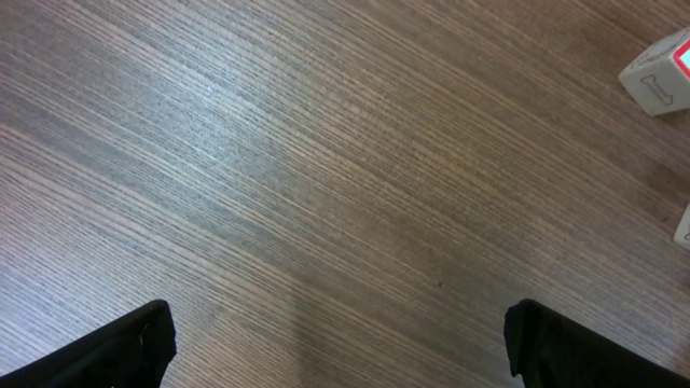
Looking at the point at (541, 23) and the point at (565, 320), the camera sits closer to the point at (565, 320).
Taking depth into account, the point at (104, 139) and the point at (541, 23) are 24.9 centimeters apart.
The point at (104, 139) sits 18.6 centimeters from the camera.
The scene depth at the point at (390, 73) is 19.2 centimeters.
Measured from the camera, the point at (433, 263) is 19.3 centimeters away.
The camera sees the point at (475, 175) at a depth of 19.4 centimeters.
The real-world distance between the point at (433, 263) and the point at (565, 320) is approximately 11.5 centimeters.
